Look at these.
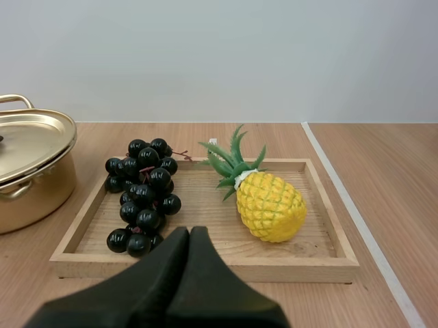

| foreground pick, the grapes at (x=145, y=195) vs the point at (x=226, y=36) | The grapes at (x=145, y=195) |
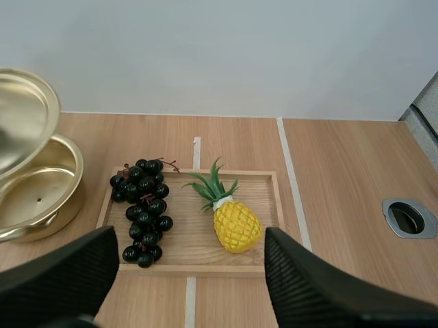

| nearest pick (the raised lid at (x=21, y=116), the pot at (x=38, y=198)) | The raised lid |
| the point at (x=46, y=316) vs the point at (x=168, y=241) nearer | The point at (x=46, y=316) |
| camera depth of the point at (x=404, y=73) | 47.0cm |
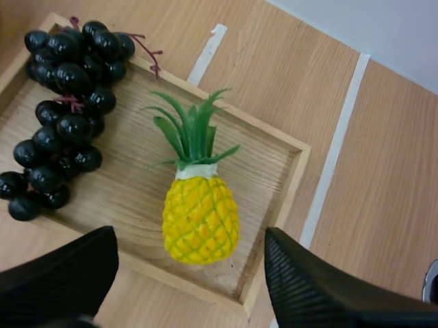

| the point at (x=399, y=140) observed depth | 30.0cm |
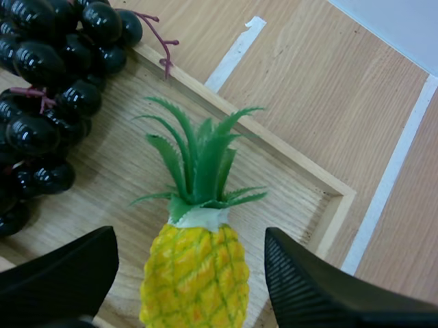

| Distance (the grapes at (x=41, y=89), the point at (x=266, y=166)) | 14.3cm |
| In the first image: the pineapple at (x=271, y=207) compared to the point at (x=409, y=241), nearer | The pineapple at (x=271, y=207) |
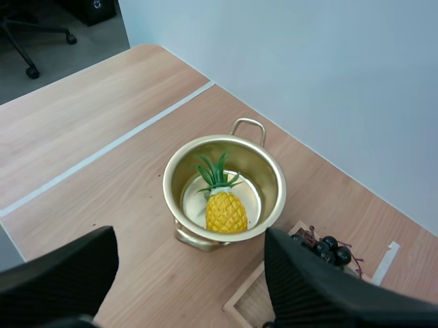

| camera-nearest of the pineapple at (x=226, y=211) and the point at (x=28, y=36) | The pineapple at (x=226, y=211) |
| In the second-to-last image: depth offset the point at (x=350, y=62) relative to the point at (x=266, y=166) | 3.8cm |
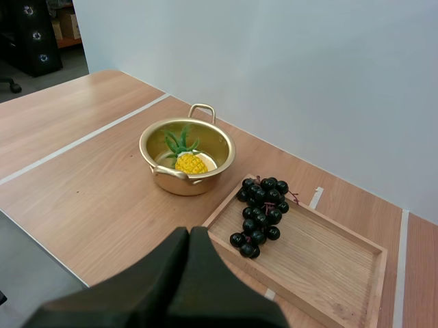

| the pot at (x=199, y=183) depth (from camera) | 43.4cm |
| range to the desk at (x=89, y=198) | 43.5cm |
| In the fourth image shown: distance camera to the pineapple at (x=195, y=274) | 12.1cm |
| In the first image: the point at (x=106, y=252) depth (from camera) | 24.9cm |
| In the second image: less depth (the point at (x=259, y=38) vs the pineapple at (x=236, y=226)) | The pineapple at (x=236, y=226) |
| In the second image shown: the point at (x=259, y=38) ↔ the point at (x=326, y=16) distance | 10.0cm |
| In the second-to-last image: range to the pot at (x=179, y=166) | 37.9cm |
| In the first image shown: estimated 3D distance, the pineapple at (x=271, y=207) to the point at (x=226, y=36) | 29.2cm |
